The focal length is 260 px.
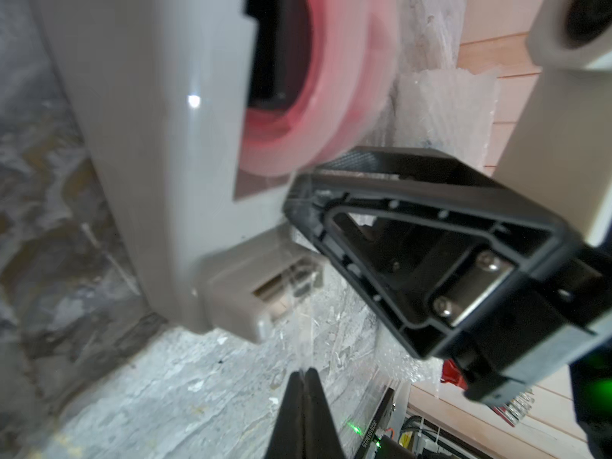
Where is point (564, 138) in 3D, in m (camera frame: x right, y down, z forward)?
(0.094, -0.031, 0.095)

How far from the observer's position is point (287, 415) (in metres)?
0.070

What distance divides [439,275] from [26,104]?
0.412 ft

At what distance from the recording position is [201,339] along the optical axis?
10.5 centimetres

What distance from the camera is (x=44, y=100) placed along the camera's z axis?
0.191ft

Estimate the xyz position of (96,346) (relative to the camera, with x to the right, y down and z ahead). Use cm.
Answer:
(-6.2, 3.3, 7.5)

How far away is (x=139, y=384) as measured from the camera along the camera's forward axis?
0.087 meters

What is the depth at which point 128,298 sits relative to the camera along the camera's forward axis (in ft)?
0.263

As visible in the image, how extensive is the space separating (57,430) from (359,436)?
1.235 ft

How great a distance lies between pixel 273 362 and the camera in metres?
0.150

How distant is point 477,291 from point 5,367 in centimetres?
13.5

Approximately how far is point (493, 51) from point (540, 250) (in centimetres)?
50.4

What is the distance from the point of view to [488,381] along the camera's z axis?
9.5cm

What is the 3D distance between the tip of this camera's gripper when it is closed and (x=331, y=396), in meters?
0.170

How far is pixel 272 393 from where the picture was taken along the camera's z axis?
0.155 meters

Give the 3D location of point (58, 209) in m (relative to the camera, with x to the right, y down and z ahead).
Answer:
(-0.061, -0.005, 0.063)

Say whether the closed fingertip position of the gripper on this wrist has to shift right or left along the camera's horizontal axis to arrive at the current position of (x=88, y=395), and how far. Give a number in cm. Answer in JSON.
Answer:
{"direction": "left", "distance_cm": 6.5}

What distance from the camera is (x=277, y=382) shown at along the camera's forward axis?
15.7 centimetres

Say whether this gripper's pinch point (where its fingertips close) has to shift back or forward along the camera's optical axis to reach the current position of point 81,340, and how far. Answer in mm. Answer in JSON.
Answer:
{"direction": "back", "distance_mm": 22}

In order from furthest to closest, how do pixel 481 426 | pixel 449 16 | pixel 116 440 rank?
pixel 481 426, pixel 449 16, pixel 116 440

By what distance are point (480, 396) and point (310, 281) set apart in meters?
0.080

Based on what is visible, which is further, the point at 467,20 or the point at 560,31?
the point at 467,20

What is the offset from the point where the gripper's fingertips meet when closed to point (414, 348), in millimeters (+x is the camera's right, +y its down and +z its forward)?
(44, -7, 9)

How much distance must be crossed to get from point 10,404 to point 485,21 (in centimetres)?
61.8

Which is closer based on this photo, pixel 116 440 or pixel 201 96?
pixel 201 96

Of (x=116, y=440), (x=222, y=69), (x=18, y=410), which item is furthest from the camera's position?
(x=116, y=440)
